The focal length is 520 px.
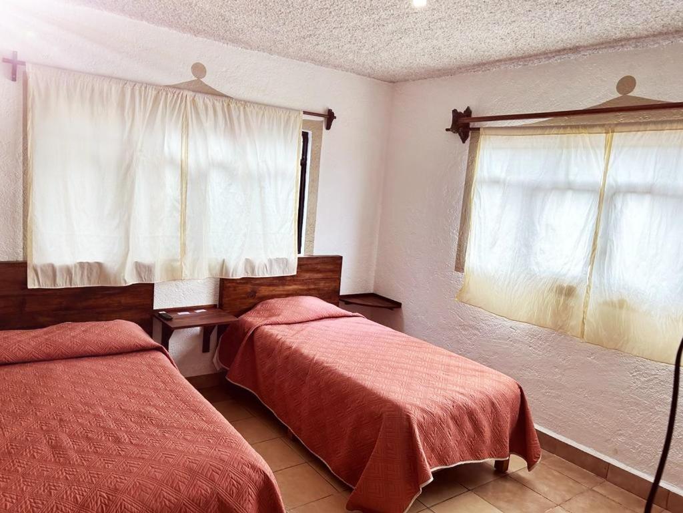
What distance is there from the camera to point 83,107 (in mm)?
2797

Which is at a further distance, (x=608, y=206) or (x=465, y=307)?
(x=465, y=307)

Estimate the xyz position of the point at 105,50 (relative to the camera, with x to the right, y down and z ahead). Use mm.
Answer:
(-1318, -1147, 2873)

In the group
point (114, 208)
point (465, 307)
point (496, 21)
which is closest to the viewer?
point (496, 21)

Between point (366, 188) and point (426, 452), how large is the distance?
7.63 ft

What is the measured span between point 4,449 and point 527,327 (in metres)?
2.74

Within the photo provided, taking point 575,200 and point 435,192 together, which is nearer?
point 575,200

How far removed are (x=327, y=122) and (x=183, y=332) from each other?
1789 millimetres

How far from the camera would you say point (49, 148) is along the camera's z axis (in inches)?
107

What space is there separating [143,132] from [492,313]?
8.03 feet

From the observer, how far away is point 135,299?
3.09 metres

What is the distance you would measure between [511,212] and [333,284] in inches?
56.9

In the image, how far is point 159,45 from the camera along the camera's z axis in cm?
303

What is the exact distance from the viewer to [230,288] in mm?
3461

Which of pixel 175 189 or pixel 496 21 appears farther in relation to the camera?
pixel 175 189

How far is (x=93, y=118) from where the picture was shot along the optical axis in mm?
2832

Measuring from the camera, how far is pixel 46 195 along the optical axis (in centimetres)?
275

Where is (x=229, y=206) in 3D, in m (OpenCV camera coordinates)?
(-0.73, -0.33, 3.37)

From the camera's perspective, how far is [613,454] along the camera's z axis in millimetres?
2834

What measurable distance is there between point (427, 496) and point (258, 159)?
2253mm

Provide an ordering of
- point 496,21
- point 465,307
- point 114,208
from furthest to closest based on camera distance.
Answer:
point 465,307 > point 114,208 > point 496,21

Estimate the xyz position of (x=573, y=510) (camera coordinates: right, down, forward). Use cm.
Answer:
(114, 125, 254)

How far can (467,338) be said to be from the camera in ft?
11.9
